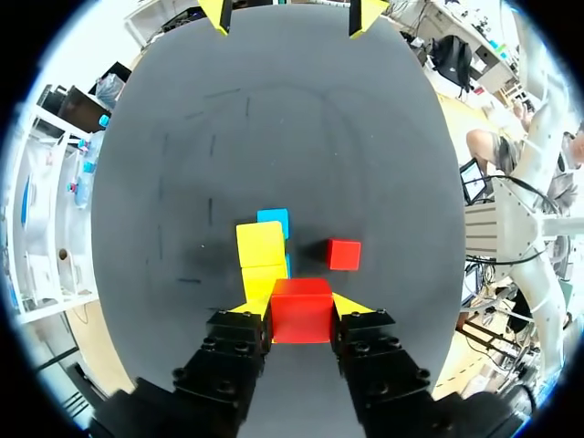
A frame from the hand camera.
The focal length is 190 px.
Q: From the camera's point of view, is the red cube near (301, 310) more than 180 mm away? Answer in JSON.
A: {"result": false}
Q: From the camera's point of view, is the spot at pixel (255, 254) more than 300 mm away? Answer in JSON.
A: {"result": false}
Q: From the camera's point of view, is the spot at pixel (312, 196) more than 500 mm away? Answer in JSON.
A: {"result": false}
